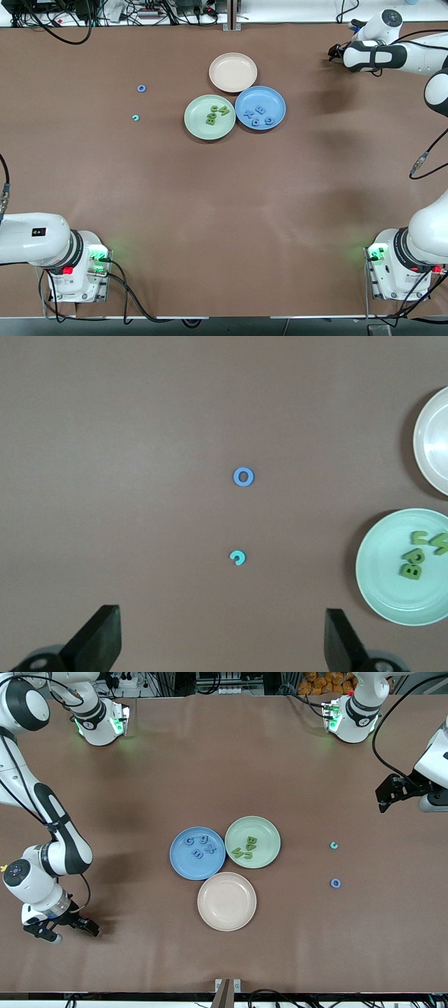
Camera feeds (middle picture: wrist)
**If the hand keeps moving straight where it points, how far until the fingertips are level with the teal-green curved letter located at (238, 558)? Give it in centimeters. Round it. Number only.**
43

